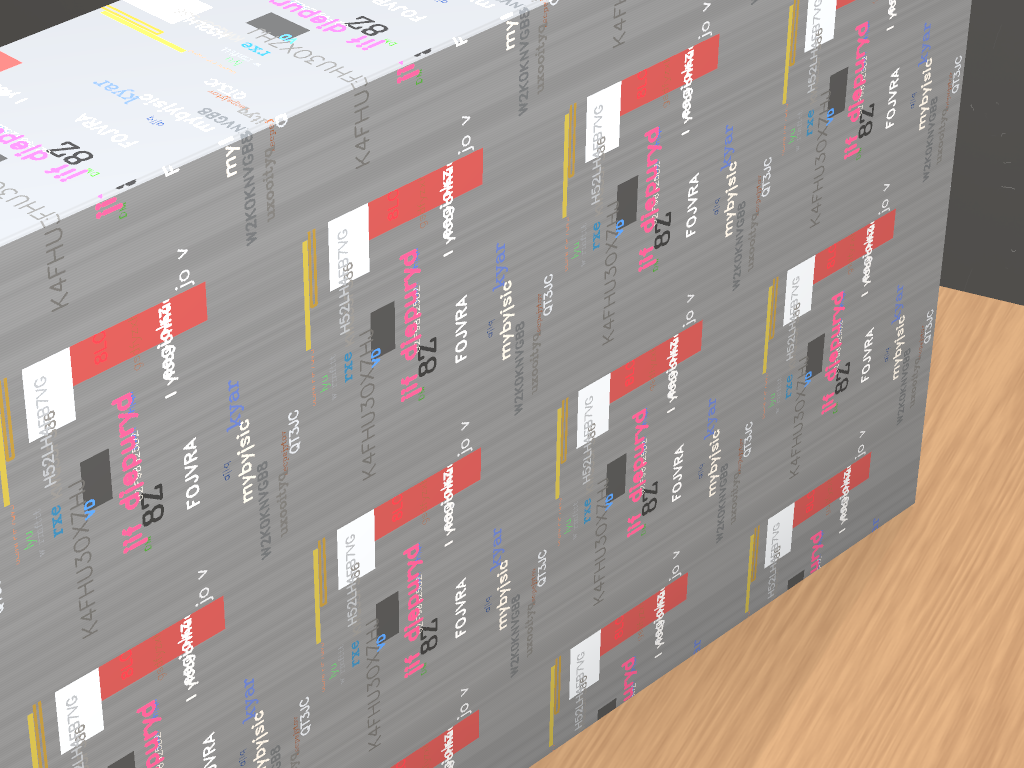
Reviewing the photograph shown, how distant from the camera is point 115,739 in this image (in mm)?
507

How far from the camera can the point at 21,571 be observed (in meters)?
0.47

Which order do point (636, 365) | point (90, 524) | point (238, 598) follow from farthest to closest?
point (636, 365)
point (238, 598)
point (90, 524)

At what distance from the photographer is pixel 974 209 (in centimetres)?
106.1

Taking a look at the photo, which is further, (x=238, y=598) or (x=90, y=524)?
(x=238, y=598)

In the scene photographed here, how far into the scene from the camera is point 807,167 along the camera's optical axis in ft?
1.98

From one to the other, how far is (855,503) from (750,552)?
0.135 feet

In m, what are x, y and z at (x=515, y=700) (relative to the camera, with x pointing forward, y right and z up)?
(0.602, 0.001, -0.069)

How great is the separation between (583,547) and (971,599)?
122 mm

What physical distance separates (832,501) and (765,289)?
81 mm

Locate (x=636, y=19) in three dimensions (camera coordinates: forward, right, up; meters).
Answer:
(0.537, 0.024, 0.071)

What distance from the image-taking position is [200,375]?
48.5cm

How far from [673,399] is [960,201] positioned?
0.49m

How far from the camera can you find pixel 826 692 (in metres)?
0.64

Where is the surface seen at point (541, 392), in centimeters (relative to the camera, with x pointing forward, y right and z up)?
(56.3, 0.6, -0.2)

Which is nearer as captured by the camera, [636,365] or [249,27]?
[249,27]

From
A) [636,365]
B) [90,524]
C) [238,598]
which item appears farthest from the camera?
[636,365]

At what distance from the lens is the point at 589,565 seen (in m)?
0.60

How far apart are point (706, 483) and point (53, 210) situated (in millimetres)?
219

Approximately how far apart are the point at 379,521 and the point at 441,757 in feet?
0.24

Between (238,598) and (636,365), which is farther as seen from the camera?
(636,365)

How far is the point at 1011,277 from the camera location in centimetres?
106.9

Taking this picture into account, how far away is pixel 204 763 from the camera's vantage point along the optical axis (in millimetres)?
530
